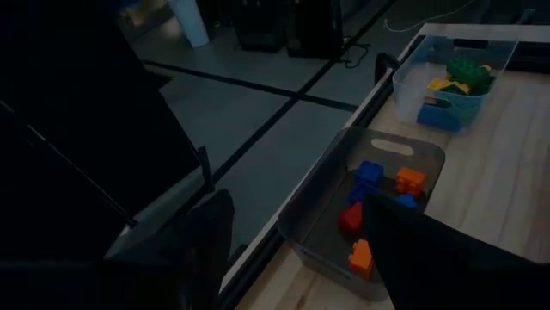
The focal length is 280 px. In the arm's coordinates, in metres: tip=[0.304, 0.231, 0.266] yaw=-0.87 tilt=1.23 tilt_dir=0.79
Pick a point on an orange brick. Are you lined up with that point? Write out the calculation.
Orange brick: at (359, 258)
Spot straight below the gripper: below the image
Offset right in the image ≈ 0.030 m
Offset up in the image ≈ 0.095 m
Image right, in the arm's axes = (cos(yaw), sin(yaw)) = (cos(-0.87), sin(-0.87)) = (0.645, -0.764)
Image up, in the arm's axes = (-sin(yaw), cos(yaw)) = (0.764, 0.645)
Move = offset right × image right + offset up × image up = 0.030 × (0.645, -0.764) + 0.095 × (0.764, 0.645) = (0.092, 0.038) m
Target = tip + move = (0.304, 0.231) + (0.092, 0.038) = (0.396, 0.269) m
Length of the move = √(0.092² + 0.038²) = 0.100 m
Lined up (within 0.02 m)? 0.100 ≥ 0.02, so no
